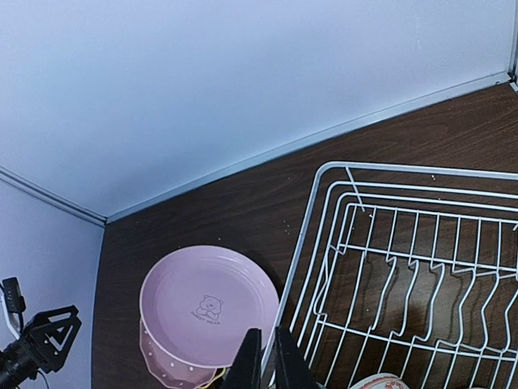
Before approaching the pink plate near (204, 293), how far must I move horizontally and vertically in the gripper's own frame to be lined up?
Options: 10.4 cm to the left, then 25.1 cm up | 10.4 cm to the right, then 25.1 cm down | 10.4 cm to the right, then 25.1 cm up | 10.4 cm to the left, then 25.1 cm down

10.4 cm to the left, then 25.1 cm down

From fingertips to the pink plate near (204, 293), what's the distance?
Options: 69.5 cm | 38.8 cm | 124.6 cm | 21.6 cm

38.8 cm

